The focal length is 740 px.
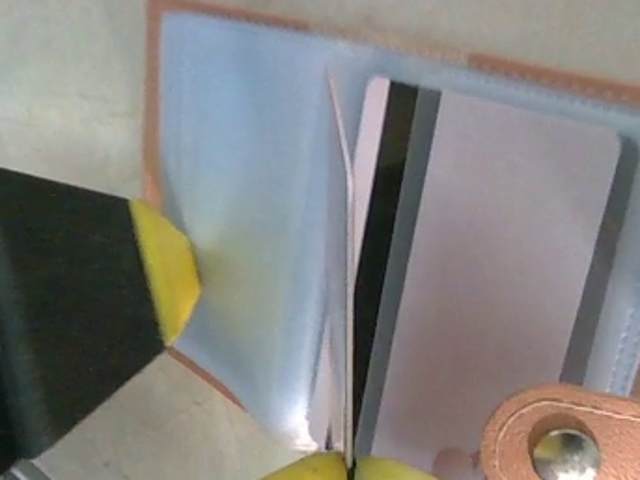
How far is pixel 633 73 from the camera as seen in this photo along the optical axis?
0.412ft

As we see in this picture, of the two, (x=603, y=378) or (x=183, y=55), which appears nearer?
(x=603, y=378)

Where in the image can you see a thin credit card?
[347, 389]

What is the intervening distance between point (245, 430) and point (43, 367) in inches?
2.93

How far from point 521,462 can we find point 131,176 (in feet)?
0.520

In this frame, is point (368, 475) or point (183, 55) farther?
point (183, 55)

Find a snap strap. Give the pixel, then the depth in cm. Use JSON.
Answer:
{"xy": [627, 452], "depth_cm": 10.9}

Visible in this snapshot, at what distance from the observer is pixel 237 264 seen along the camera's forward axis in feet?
0.594

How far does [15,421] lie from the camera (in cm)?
14.7

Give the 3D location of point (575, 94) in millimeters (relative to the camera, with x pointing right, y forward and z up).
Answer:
(45, 127, 26)

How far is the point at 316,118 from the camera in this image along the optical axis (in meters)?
0.158

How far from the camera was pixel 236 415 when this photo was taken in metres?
0.209

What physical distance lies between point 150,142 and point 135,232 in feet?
0.192

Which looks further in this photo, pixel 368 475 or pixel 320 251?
pixel 320 251

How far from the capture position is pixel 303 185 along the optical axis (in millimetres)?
162

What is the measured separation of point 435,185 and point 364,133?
2.0cm

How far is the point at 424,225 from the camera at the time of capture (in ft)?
0.478

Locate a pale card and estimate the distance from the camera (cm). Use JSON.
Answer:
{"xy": [506, 264], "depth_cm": 13.5}

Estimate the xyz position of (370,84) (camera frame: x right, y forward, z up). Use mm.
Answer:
(10, 151, 32)

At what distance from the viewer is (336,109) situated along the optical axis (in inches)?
6.11
